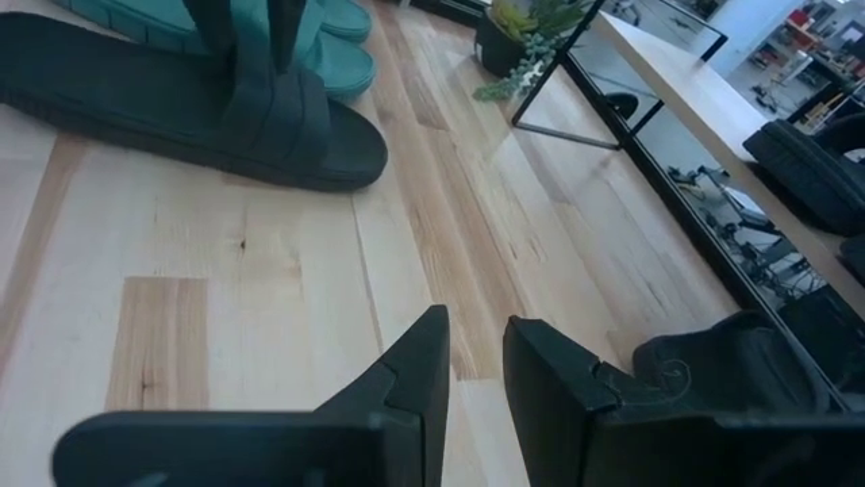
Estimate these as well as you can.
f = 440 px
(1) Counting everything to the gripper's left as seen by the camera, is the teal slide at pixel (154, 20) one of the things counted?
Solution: yes
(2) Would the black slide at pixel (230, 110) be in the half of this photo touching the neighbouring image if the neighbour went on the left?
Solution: yes
